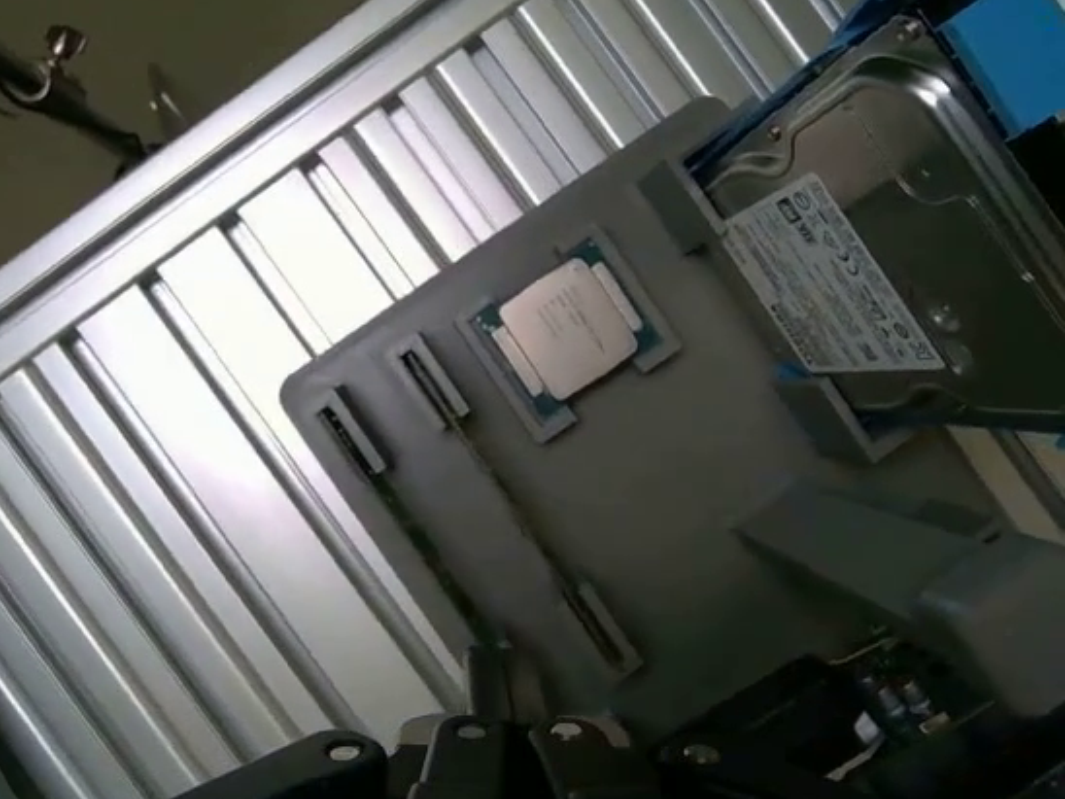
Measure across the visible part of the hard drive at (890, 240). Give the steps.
True size ≈ 9.9 cm
Endpoints: (797, 94), (1010, 427)
Size in pixels = √((1010 − 797)² + (427 − 94)²) = 395 px
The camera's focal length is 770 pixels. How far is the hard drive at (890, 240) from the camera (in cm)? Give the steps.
Depth = focal length × true size ÷ size in pixels = 770 × 9.9 ÷ 395 = 19.3 cm
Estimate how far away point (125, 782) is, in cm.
30.3
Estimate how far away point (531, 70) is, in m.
0.304
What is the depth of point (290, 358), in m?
0.304
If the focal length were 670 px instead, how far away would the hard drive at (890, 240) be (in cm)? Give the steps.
Depth = focal length × true size ÷ size in pixels = 670 × 9.9 ÷ 395 = 16.8 cm
